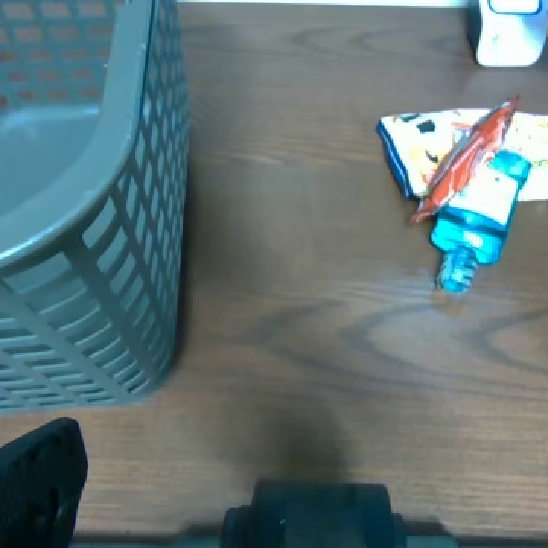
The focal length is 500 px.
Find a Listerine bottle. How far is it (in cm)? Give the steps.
Pixel: (469, 236)
Edge pixels: (441, 208), (507, 231)
Apparent span = √((507 - 441)² + (231 - 208)²) = 70 px
Real span ≈ 6.7 cm
Distance = focal length × real span / apparent span = 500 × 6.7 / 70 = 47.9 cm
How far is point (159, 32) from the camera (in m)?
0.316
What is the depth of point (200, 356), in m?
0.437
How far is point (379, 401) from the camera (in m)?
0.420
